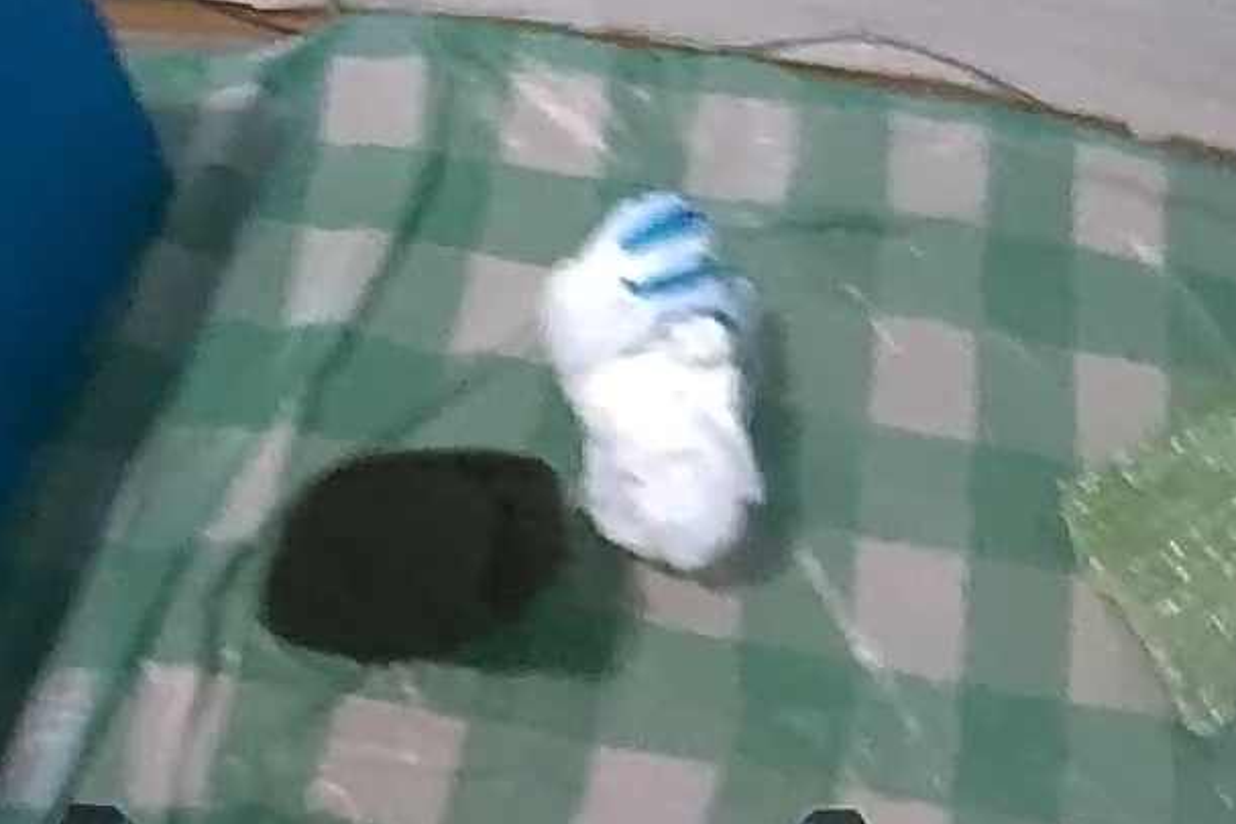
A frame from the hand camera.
How wide do my fingers need to spread to hold the black cloth at column 412, row 556?
about 43 millimeters

What's the overall length of the black cloth at column 412, row 556?
about 63 millimeters

